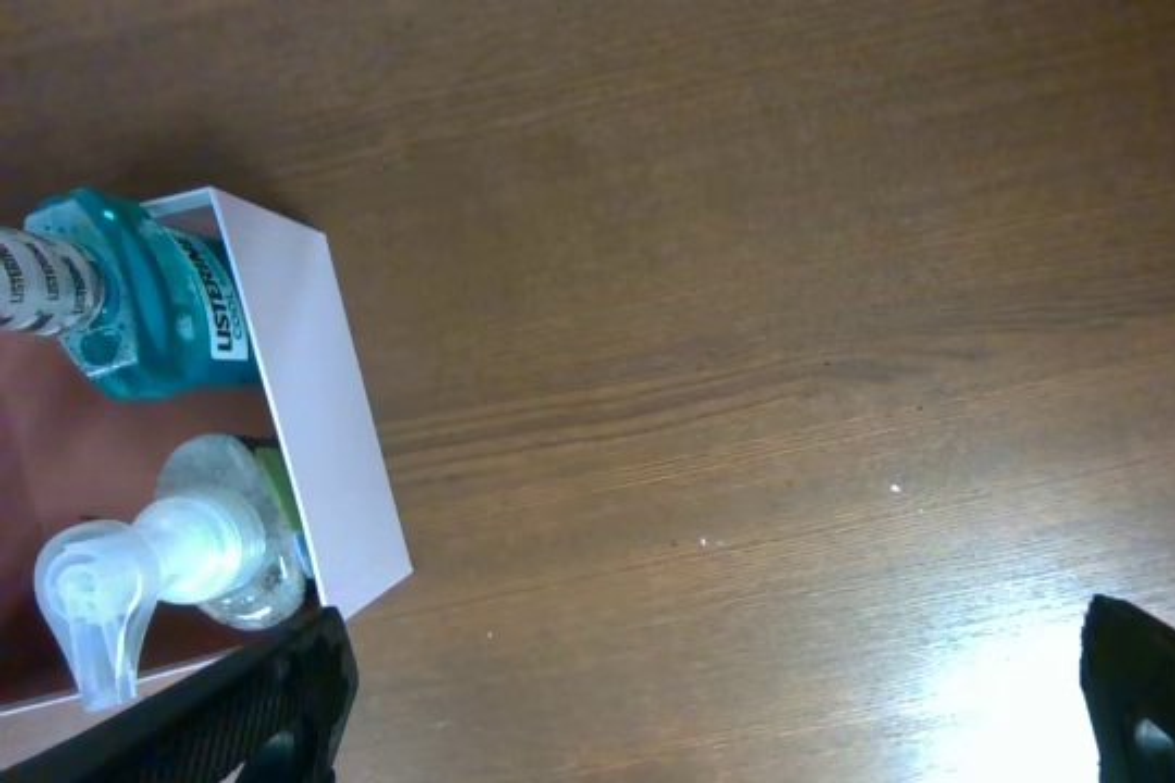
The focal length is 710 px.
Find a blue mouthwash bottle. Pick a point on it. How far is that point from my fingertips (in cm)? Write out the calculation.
Where the fingertips would meet: pixel (688, 648), depth ≈ 9.5 cm
Blue mouthwash bottle: pixel (118, 283), depth ≈ 24.5 cm
Ahead = object depth - fingertip depth = 24.5 - 9.5 = 15.0 cm
Right of the fingertips ≈ -20.0 cm
Down from the fingertips ≈ -7.2 cm
Total distance = sqrt(ahead^2 + right^2 + down^2) = sqrt(15.0^2 + (-20.0)^2 + (-7.2)^2) = 26.0 cm
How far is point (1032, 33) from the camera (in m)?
0.385
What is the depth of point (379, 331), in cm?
38.1
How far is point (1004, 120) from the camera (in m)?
0.385
